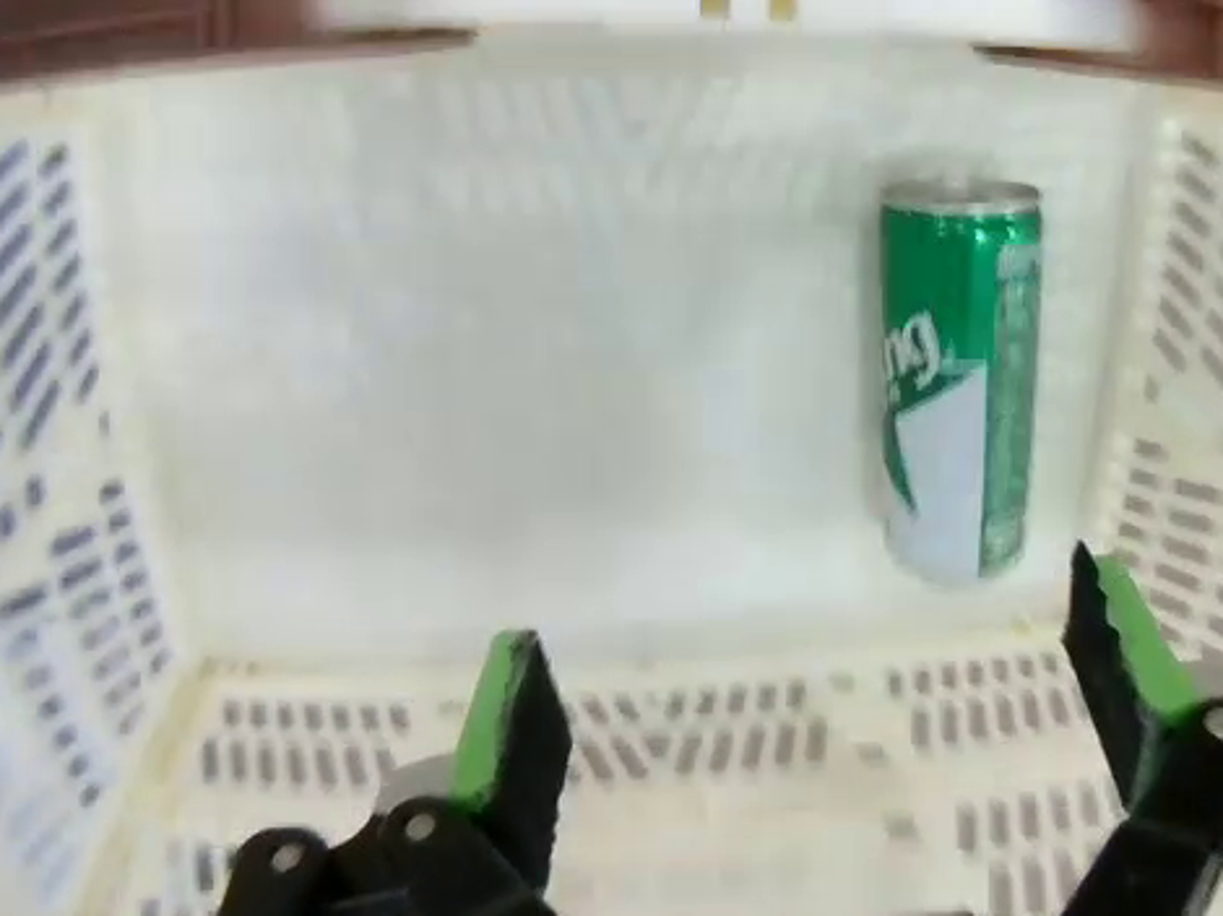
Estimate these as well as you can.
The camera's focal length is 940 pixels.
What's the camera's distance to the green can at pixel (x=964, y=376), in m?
That's 0.290 metres.
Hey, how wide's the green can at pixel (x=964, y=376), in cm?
Something like 5.0 centimetres.
